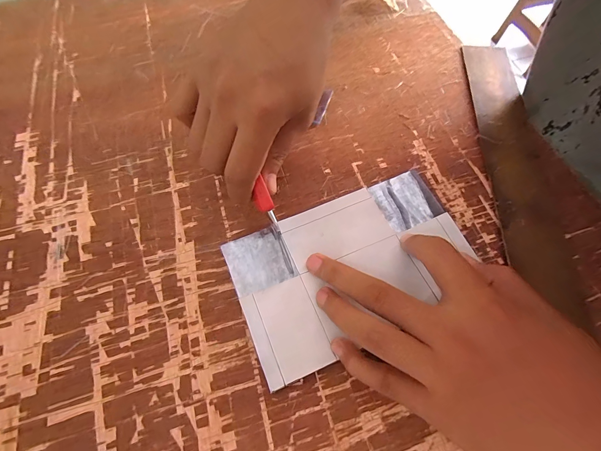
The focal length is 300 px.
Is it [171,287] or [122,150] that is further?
[122,150]

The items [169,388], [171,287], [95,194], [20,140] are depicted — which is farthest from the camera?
[20,140]

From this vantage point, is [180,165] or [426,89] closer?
[180,165]

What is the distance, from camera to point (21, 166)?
0.897 ft

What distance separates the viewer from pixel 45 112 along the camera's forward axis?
11.92 inches

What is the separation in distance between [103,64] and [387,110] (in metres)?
0.313

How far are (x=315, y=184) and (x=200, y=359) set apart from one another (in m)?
0.158

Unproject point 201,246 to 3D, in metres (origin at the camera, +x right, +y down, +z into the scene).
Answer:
(-0.077, 0.016, 0.237)

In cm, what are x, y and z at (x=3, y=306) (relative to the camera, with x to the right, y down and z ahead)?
(-21.5, 5.9, 22.1)

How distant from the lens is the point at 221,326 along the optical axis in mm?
213

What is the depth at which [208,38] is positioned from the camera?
1.127ft

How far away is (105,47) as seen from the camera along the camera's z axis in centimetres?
34.2

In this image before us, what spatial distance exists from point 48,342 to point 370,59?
379 millimetres

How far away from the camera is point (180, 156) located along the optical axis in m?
0.275

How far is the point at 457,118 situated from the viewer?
0.956 ft

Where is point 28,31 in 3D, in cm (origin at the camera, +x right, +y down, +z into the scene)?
(-33.7, -24.0, 36.9)

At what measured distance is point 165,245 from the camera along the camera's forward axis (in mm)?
238

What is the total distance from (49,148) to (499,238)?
1.315 feet

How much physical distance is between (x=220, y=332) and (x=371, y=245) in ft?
0.414

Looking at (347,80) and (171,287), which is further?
(347,80)

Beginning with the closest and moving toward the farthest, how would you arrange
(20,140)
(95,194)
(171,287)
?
(171,287) < (95,194) < (20,140)

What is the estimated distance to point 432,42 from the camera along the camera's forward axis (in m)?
0.339

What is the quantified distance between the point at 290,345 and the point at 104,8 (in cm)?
45.7
